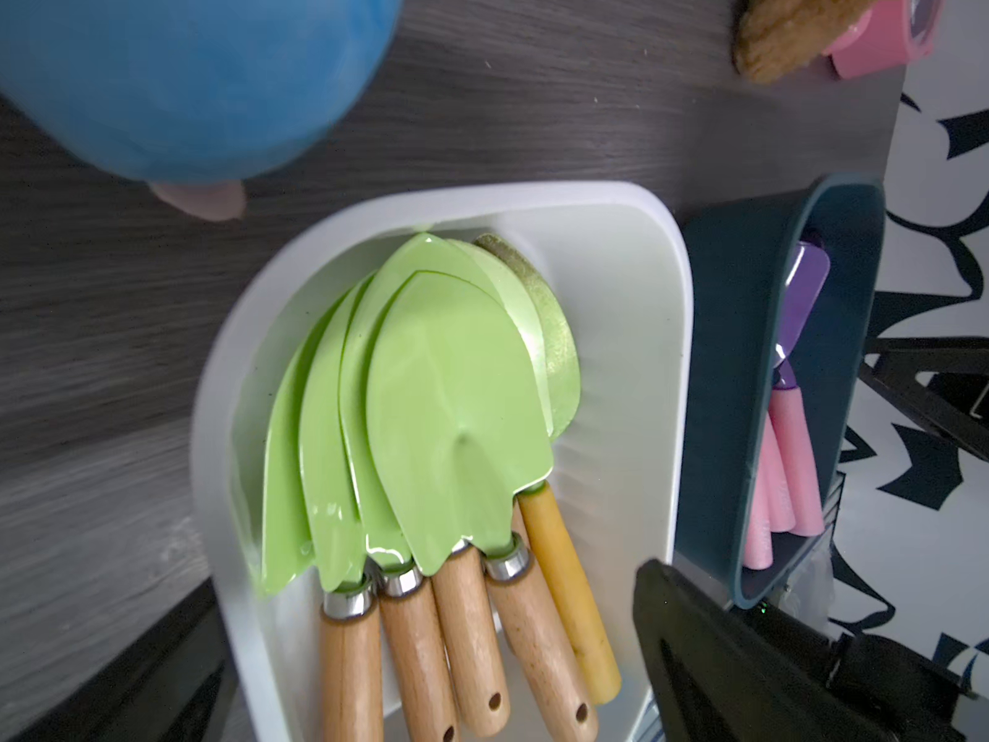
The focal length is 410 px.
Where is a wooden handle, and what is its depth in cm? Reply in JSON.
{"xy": [460, 593], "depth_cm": 15.4}
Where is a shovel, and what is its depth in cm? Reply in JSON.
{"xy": [455, 421], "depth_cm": 12.4}
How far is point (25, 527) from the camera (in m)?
0.108
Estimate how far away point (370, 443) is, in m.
0.108
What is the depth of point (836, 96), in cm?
34.3
